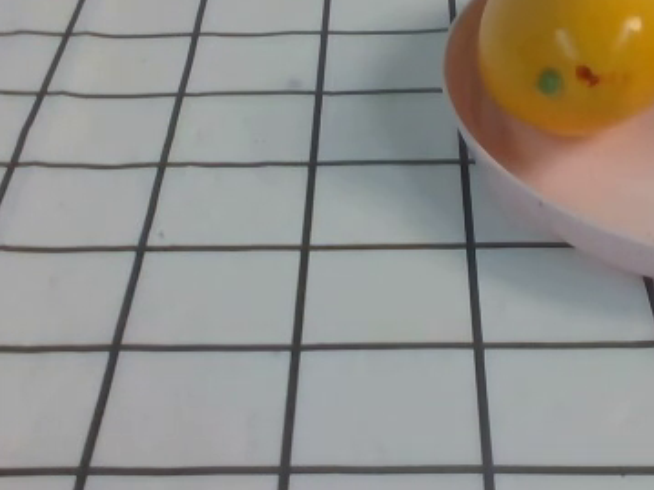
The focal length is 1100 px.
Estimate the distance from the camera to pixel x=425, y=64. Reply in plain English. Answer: The image puts pixel x=425, y=64 at a depth of 38.8 cm.
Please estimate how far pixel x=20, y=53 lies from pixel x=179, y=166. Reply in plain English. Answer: From pixel x=20, y=53 to pixel x=179, y=166 it is 9.6 cm.
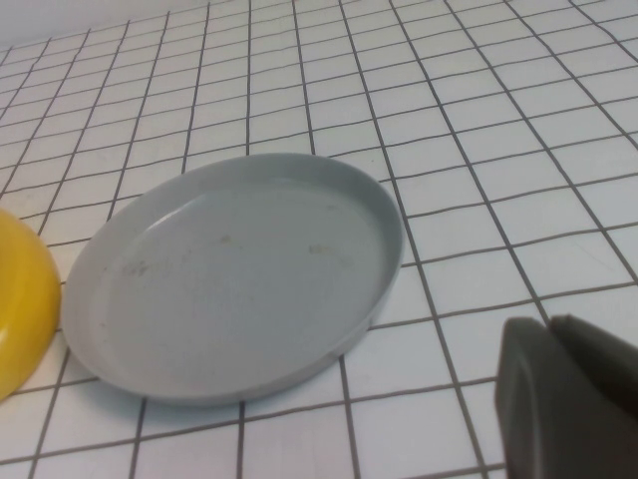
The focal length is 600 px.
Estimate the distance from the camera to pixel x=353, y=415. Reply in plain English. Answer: The image puts pixel x=353, y=415 at a depth of 26.5 cm.
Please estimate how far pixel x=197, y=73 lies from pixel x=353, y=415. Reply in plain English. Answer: From pixel x=197, y=73 to pixel x=353, y=415 it is 41.6 cm.
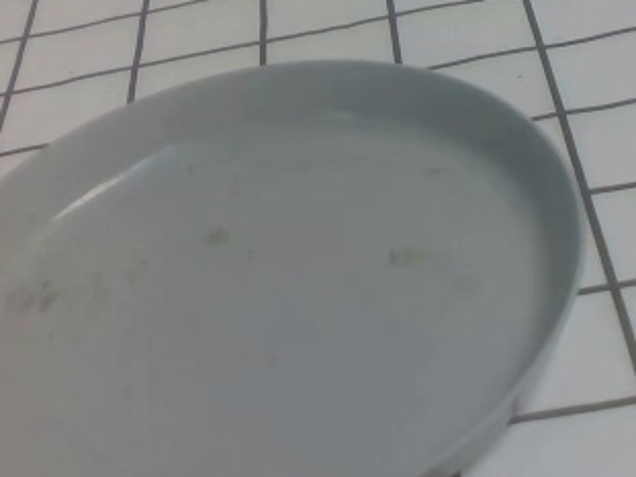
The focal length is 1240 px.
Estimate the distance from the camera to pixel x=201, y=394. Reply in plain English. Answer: The image puts pixel x=201, y=394 at a depth of 32.5 cm.
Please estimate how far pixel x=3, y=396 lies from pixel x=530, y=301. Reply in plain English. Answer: From pixel x=3, y=396 to pixel x=530, y=301 it is 14.4 cm.
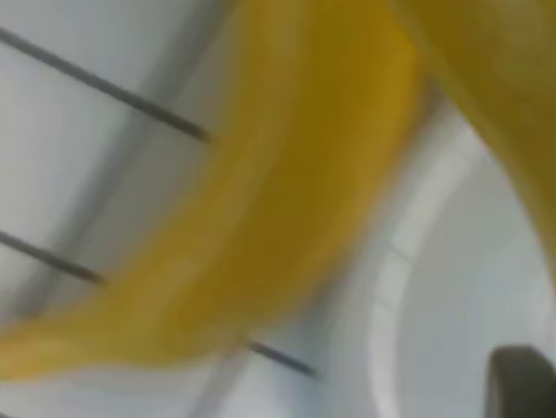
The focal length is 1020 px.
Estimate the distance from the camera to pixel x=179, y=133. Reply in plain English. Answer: The image puts pixel x=179, y=133 at a depth of 21.9 cm.
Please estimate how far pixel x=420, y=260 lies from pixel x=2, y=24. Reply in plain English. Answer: From pixel x=420, y=260 to pixel x=2, y=24 it is 10.0 cm.
